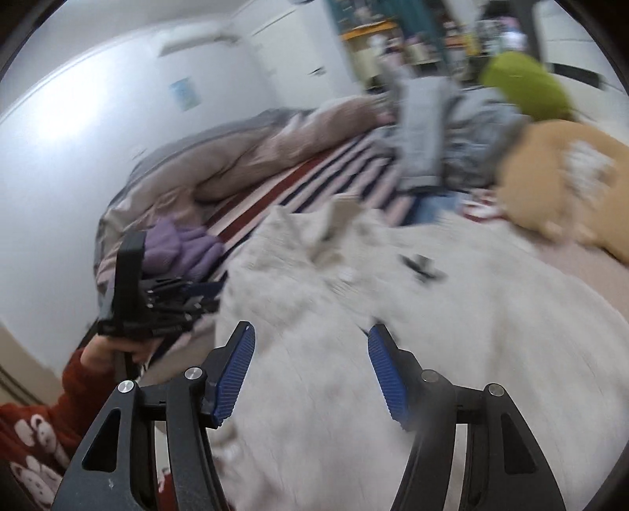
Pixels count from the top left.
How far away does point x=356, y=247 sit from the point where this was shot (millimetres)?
336
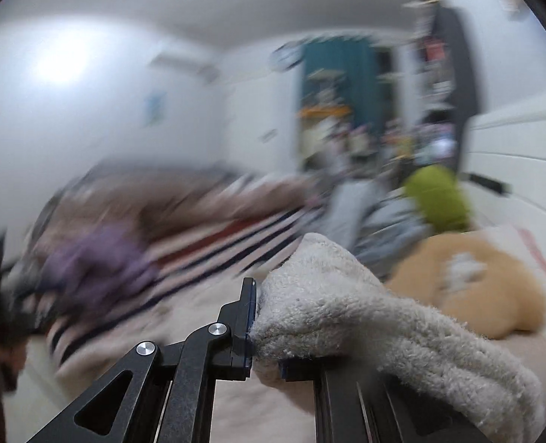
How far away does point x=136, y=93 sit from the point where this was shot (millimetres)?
2081
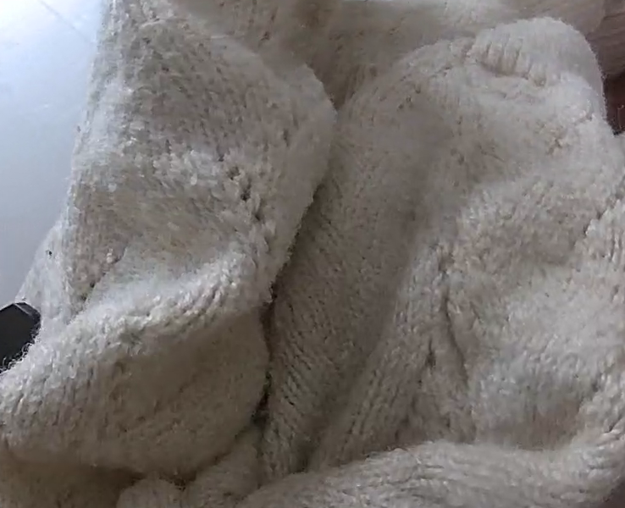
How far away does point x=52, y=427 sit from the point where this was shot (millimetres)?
56
